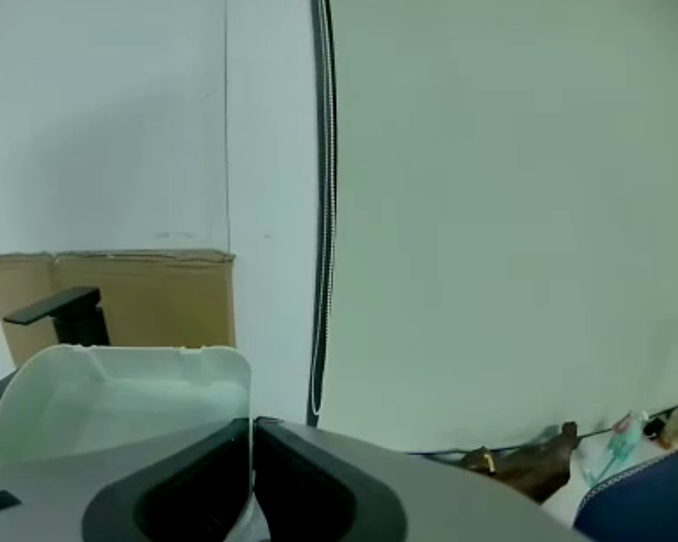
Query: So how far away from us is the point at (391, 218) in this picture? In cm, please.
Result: I'd say 48.9 cm.
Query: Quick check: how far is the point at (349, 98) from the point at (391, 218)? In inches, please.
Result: Somewhere around 9.0 in.
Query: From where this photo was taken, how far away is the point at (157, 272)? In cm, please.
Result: 25.6 cm, roughly.
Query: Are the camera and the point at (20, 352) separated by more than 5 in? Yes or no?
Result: yes
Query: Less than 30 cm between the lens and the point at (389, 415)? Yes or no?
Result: no
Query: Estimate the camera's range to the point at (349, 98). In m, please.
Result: Estimated at 0.441 m.
